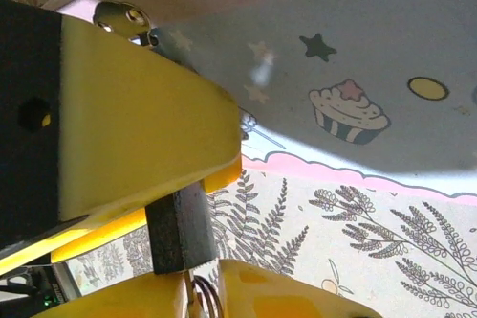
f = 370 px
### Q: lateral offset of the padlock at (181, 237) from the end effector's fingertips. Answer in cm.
0.4 centimeters left

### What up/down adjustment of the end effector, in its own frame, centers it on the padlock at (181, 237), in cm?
1.8 centimeters up

